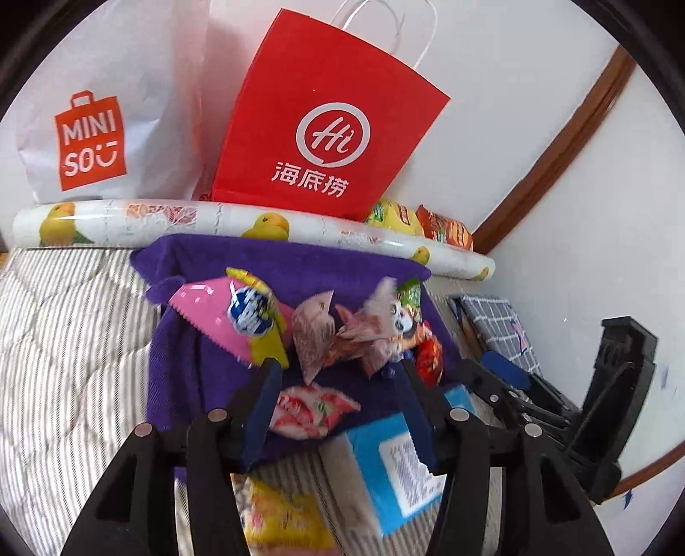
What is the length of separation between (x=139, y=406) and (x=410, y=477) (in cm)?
21.6

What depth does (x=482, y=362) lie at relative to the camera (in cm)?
22.9

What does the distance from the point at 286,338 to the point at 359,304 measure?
5.46 inches

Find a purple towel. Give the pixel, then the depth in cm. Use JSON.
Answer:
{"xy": [184, 363], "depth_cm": 17.4}

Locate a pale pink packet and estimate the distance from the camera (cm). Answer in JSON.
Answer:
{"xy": [310, 338], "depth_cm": 21.9}

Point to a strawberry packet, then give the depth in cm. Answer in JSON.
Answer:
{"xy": [313, 410], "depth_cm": 18.3}

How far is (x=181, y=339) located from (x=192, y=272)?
82mm

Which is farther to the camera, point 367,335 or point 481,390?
point 367,335

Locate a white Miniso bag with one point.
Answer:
(98, 110)

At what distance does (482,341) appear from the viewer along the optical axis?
38.9cm

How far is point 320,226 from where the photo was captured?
11.94 inches

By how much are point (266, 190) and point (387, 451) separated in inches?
11.89

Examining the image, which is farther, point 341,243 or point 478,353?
point 478,353

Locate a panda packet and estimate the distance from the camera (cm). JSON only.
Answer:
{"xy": [385, 324], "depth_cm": 26.4}

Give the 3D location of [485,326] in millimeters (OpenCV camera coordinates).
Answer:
(246, 49, 389)

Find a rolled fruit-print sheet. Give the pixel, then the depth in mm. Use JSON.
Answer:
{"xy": [213, 223], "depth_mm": 238}

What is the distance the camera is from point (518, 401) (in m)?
0.126

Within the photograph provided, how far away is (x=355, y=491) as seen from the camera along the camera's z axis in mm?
151

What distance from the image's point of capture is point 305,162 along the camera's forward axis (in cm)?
27.6

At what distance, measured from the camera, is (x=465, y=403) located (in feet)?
0.758

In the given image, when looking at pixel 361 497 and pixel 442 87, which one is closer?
pixel 361 497

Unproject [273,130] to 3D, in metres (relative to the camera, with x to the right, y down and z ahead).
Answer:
(-0.068, -0.177, 0.231)

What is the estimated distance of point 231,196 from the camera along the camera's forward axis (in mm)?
286
